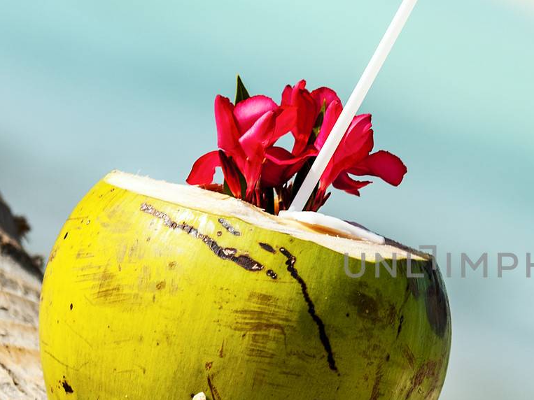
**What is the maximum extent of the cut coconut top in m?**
0.140

